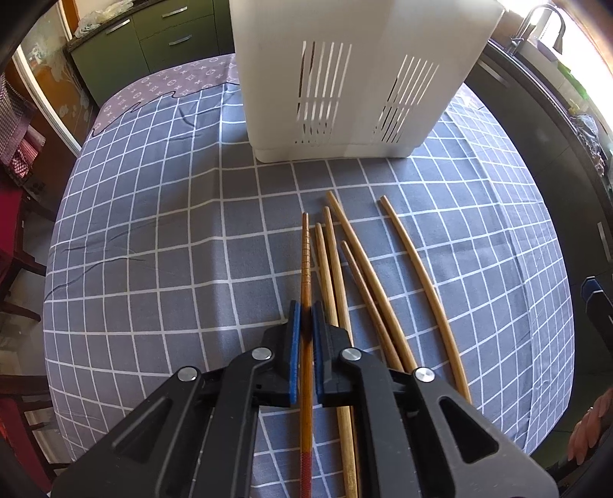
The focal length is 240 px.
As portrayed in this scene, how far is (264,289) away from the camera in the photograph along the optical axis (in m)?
0.13

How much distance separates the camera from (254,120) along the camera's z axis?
0.399 feet

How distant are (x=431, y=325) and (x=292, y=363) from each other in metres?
0.10

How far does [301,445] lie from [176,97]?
0.32m

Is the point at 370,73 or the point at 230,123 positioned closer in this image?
the point at 370,73

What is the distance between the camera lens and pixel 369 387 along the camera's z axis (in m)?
0.06

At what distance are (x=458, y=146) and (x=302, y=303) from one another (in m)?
0.23

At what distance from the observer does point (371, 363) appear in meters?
0.07

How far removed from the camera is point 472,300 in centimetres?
14.1

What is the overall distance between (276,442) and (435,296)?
0.14m

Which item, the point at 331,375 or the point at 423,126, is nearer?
the point at 331,375

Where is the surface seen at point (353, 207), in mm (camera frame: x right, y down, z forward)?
(33, -29, 157)

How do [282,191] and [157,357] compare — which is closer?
[157,357]

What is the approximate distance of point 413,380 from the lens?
0.07 m

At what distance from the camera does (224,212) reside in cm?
14.8

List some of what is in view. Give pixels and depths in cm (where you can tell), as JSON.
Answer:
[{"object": "white slotted utensil holder", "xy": [345, 77], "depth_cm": 9.7}, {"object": "red chair", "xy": [15, 215]}, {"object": "checked tablecloth", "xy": [153, 230], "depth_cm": 14.1}]

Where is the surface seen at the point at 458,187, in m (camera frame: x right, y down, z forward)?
(0.139, -0.058, 0.174)

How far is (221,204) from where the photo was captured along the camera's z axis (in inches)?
5.90
